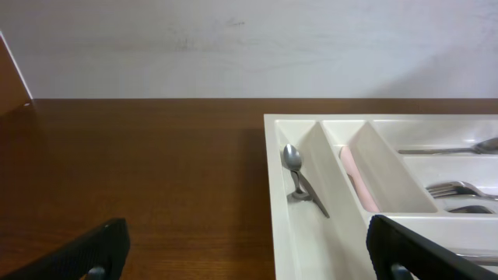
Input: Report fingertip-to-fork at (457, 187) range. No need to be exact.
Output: Approx. 36 cm.
